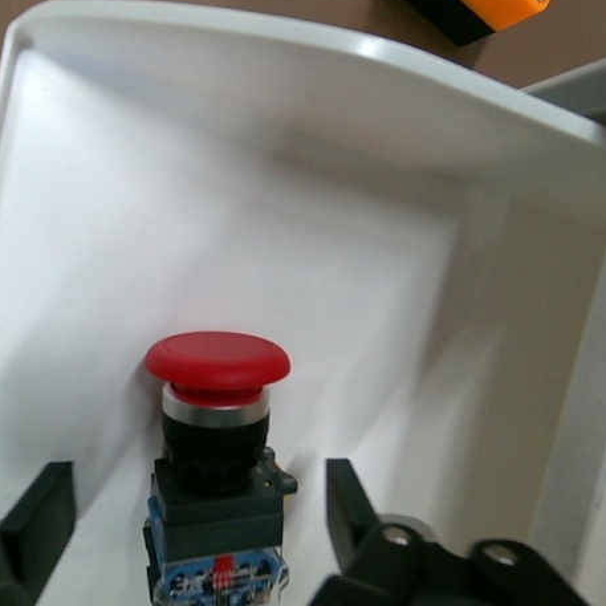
[request] What's the camera depth reading for the button at <215, 407>? Roughly is fine.
[reply] 127 millimetres or so.
[request] Tell me the horizontal and vertical moves to align the end effector with the button at <215, 407>. Roughly is fine.
[reply] Adjust 6 millimetres right and 35 millimetres up.
